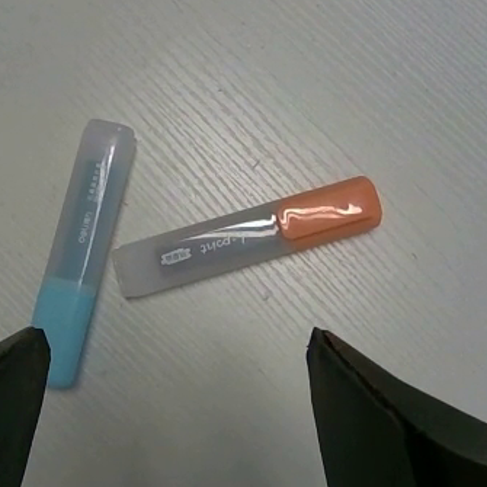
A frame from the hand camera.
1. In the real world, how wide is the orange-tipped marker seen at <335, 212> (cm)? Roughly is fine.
2 centimeters
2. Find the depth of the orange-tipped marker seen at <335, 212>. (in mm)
241 millimeters
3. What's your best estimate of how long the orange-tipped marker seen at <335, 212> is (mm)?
118 millimeters
